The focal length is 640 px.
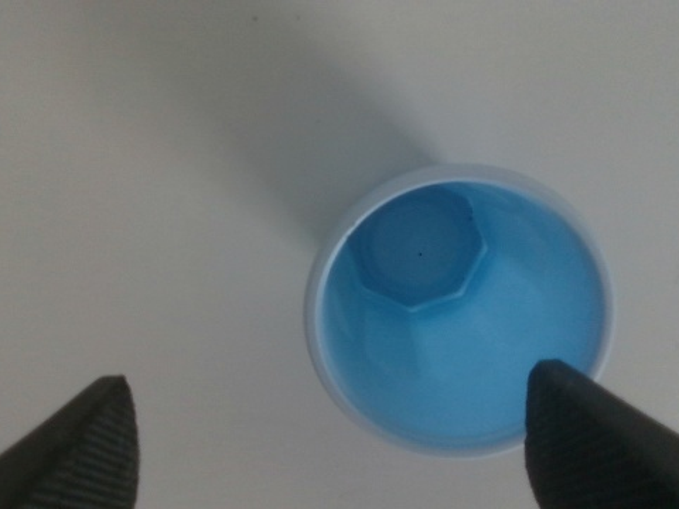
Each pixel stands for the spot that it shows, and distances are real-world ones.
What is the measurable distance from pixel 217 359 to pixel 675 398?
0.170 metres

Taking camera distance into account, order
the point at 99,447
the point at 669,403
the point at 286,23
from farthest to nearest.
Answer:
1. the point at 669,403
2. the point at 286,23
3. the point at 99,447

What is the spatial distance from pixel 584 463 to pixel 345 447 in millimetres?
155

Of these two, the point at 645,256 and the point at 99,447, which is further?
the point at 645,256

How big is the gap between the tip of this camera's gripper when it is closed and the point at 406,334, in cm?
10.3

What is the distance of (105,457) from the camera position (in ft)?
0.336

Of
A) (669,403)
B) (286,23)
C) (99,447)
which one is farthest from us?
(669,403)

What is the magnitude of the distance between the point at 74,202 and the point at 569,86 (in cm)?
17.4

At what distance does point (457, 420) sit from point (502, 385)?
0.021 meters

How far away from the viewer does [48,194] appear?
22.2 centimetres

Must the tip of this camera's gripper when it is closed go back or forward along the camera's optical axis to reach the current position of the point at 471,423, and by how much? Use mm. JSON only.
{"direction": "forward", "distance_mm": 54}

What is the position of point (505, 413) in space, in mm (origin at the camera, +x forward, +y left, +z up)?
(175, -45, -43)

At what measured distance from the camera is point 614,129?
0.728 feet

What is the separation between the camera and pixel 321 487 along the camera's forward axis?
0.246 m

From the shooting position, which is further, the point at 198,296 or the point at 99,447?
the point at 198,296

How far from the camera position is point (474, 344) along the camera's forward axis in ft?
0.685

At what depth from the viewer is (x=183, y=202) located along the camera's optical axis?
0.732 ft

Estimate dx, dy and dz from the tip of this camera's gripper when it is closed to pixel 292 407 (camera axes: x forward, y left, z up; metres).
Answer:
(0.120, 0.017, -0.026)

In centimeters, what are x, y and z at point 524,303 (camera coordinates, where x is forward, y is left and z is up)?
(21.5, -6.1, -1.6)

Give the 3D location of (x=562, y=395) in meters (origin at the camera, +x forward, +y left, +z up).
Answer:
(0.104, -0.035, -0.022)

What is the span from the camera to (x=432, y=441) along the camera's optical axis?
0.166 m

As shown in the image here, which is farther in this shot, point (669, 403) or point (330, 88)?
point (669, 403)

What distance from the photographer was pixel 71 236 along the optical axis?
0.225 meters

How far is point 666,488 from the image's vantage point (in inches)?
3.04

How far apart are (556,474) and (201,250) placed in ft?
0.496

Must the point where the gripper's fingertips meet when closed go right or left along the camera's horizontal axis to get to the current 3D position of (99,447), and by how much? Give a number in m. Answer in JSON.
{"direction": "left", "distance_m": 0.037}

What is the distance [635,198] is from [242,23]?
14.7cm
